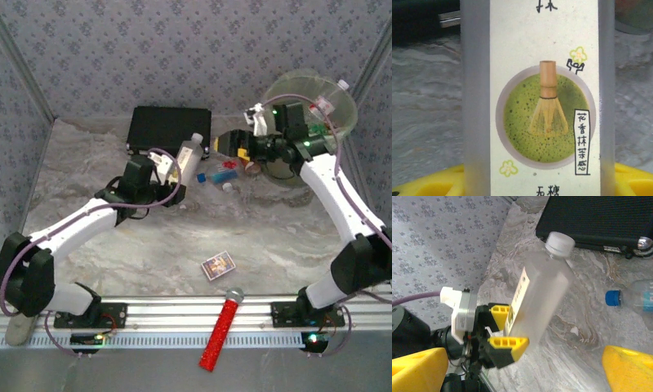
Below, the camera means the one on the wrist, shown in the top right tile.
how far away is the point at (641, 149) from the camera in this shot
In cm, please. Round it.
about 27 centimetres
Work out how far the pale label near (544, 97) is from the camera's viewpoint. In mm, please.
about 56 millimetres
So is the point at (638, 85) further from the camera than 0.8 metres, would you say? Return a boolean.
false
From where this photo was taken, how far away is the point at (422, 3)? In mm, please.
about 228 millimetres
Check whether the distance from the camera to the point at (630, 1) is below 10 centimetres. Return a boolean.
false
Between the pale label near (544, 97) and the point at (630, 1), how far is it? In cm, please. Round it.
about 33 centimetres
